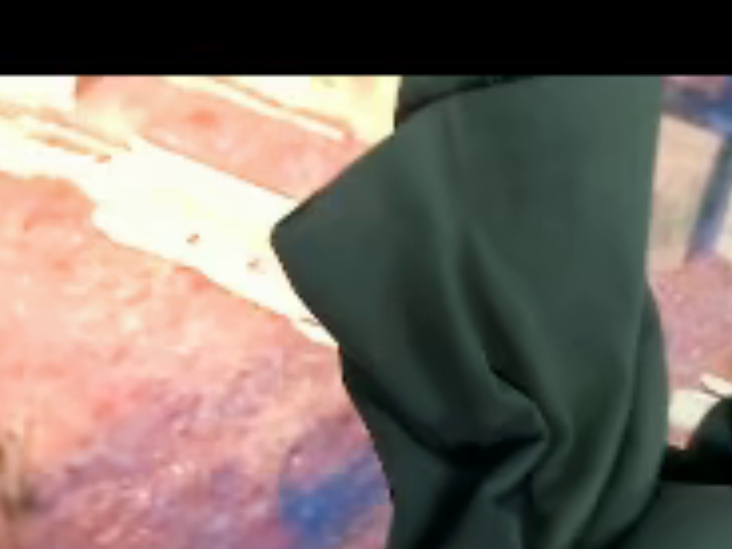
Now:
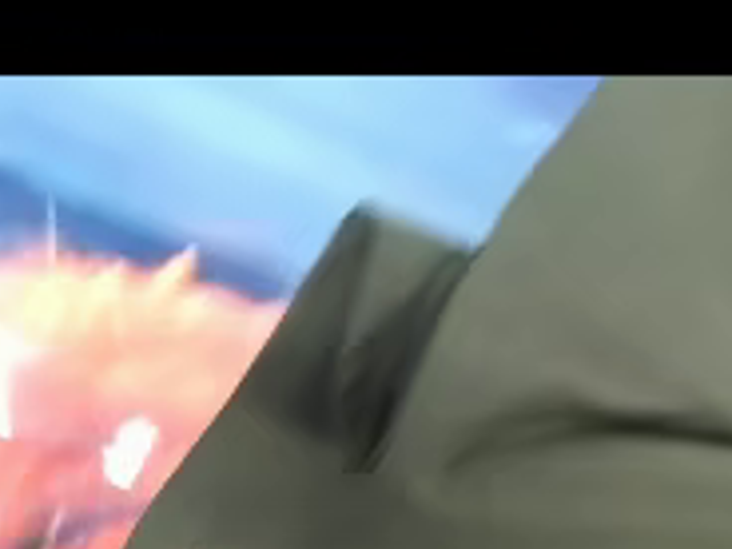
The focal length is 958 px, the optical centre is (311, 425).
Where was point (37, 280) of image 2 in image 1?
out of view
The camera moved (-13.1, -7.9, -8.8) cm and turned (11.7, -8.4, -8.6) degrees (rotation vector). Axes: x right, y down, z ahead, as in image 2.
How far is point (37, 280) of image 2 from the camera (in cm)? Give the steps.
Match in image 1: out of view, so can't triangulate
Depth: about 29.5 cm
